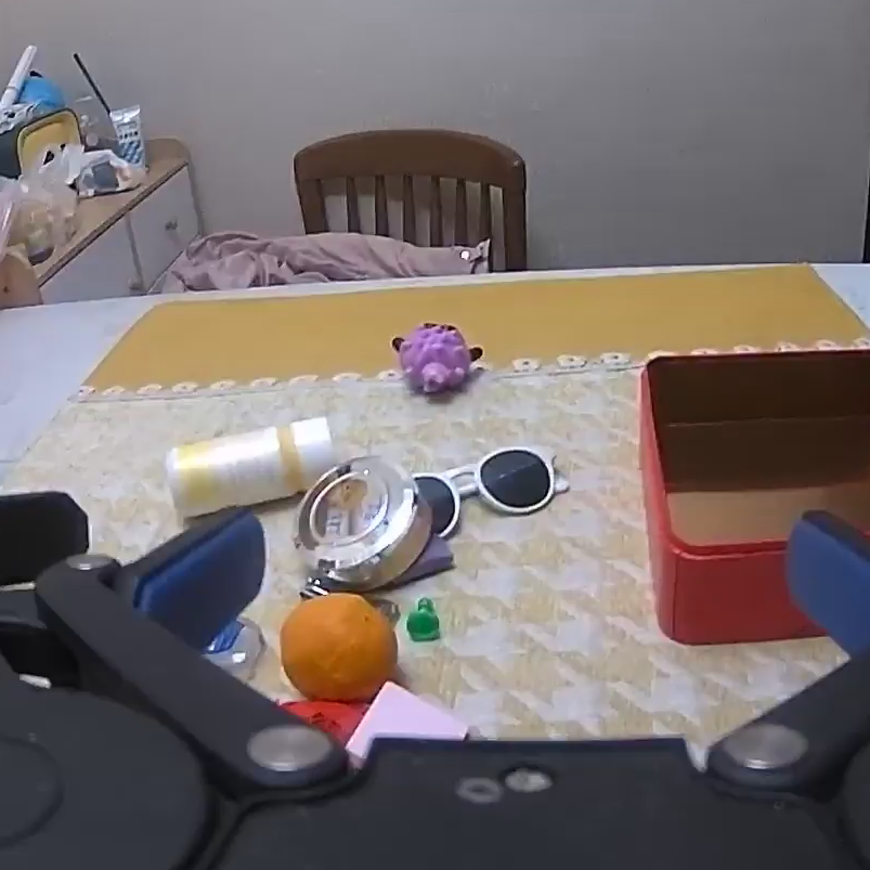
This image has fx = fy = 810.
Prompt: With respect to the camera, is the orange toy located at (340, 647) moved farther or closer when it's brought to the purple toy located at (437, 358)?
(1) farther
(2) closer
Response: 1

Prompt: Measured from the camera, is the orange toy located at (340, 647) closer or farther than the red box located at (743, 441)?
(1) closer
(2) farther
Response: 1

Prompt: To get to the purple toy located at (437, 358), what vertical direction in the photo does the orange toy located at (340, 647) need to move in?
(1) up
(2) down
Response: 1

